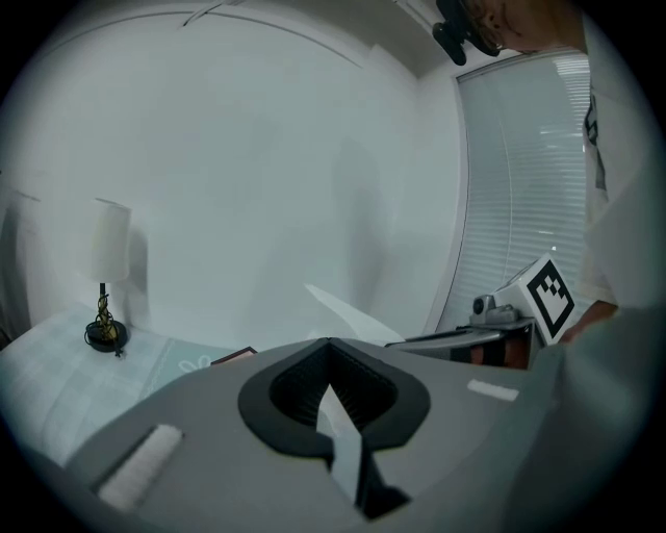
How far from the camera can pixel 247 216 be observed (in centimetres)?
42.2

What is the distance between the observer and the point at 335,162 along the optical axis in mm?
518

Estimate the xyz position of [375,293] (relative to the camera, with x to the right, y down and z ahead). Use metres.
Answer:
(0.199, 0.130, 0.719)

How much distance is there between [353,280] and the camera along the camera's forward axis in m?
0.65

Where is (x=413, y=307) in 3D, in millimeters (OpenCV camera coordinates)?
(301, 158, 538)

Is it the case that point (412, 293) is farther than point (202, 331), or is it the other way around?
point (412, 293)

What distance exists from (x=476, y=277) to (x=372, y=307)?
448 mm

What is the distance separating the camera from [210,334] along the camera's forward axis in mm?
416

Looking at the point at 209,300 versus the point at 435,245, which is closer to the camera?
the point at 209,300

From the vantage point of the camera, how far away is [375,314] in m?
0.69

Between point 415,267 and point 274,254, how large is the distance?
0.52m

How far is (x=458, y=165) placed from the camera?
46.4 centimetres

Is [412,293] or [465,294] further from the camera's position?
[412,293]

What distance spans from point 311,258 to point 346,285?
7.46 inches

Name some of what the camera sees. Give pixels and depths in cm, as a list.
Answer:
- taut tissue (350, 311): 16.4 cm

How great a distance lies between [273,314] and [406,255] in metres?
0.56

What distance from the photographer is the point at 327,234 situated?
1.827ft

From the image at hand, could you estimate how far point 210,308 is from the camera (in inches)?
16.12
